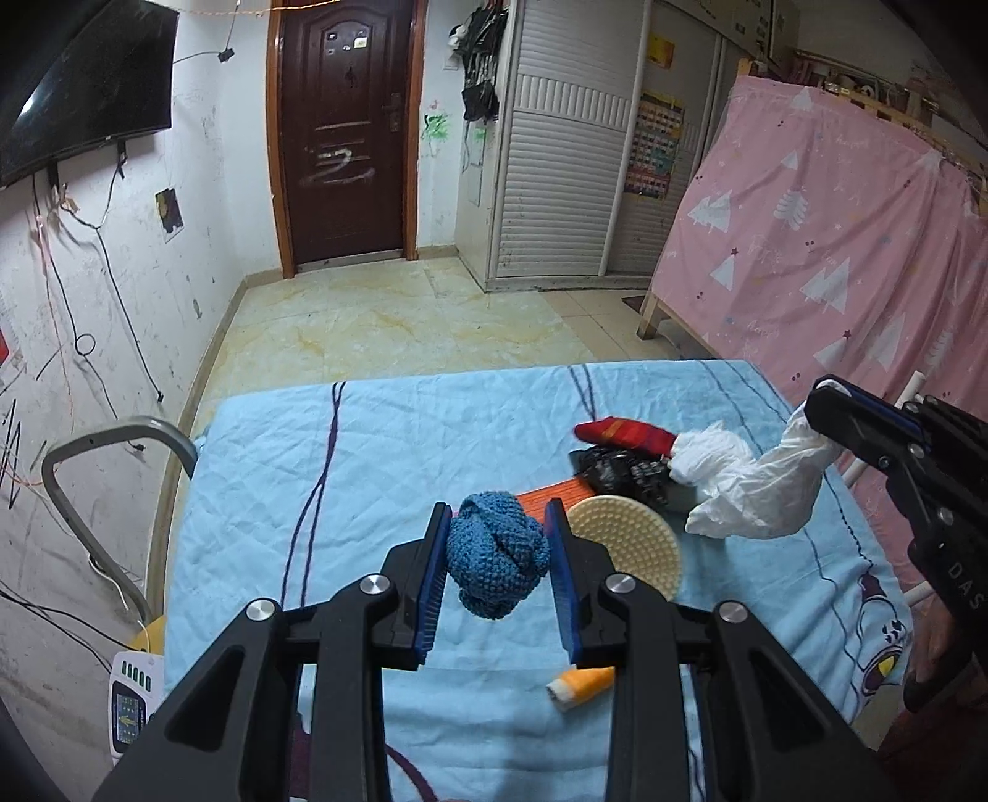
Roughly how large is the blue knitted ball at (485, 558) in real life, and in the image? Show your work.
Real span ≈ 2.8 cm
Opposite edges: (457, 585), (530, 515)
Span in pixels = √((530 − 457)² + (585 − 515)²) = 101 px
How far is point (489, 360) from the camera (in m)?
1.587
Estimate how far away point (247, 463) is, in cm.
22.9
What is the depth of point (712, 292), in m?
1.349
